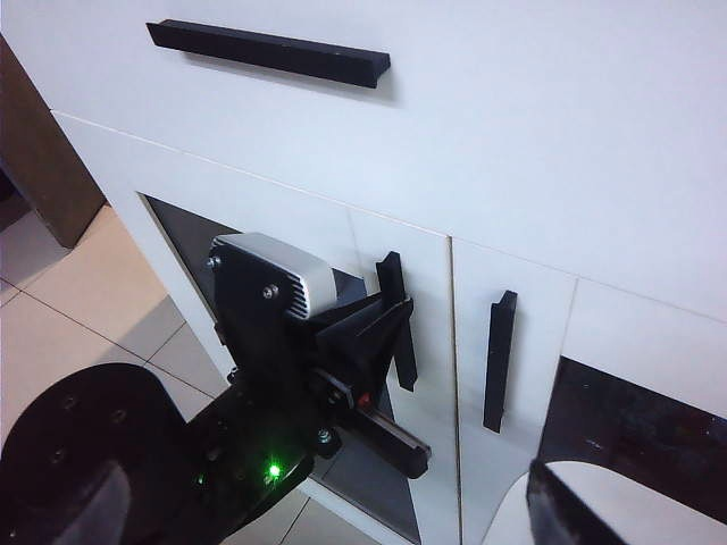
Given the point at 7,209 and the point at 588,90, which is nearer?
the point at 588,90

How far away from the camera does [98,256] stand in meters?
1.693

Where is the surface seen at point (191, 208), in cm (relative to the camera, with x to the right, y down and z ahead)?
(-15.2, -5.3, 44.0)

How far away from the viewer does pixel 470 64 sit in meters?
0.205

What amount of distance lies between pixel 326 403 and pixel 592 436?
188 millimetres

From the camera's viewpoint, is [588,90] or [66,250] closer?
[588,90]

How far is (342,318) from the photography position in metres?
0.319

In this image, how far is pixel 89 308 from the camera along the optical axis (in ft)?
5.056

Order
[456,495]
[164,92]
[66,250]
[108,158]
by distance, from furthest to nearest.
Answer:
[66,250]
[456,495]
[108,158]
[164,92]

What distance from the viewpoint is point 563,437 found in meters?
0.366

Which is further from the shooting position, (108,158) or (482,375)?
(108,158)

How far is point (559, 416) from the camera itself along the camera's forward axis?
0.350 metres

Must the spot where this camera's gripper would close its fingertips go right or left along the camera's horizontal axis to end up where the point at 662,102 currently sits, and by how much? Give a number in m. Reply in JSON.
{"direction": "right", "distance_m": 0.107}

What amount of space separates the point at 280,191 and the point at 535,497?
0.289m

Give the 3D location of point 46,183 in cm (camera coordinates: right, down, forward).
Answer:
(-100.0, -27.0, 160.3)

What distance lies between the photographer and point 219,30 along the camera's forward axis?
26.6 cm

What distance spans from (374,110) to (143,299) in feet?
4.806

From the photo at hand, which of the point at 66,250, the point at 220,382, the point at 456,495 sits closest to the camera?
the point at 456,495

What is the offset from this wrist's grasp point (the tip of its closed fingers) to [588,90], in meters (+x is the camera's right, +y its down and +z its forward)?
(0.087, -0.102, 0.090)

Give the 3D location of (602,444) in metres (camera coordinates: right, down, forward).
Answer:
(0.155, 0.115, 0.345)

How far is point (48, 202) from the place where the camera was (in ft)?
5.290

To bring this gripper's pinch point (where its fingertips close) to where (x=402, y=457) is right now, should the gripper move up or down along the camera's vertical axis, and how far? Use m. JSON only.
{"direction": "down", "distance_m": 0.057}

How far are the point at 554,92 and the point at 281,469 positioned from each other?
216 millimetres

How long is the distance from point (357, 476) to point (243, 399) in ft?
2.060

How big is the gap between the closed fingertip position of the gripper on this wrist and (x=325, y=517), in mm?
1074

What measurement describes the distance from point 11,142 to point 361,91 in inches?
64.08

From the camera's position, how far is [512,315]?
0.286 metres
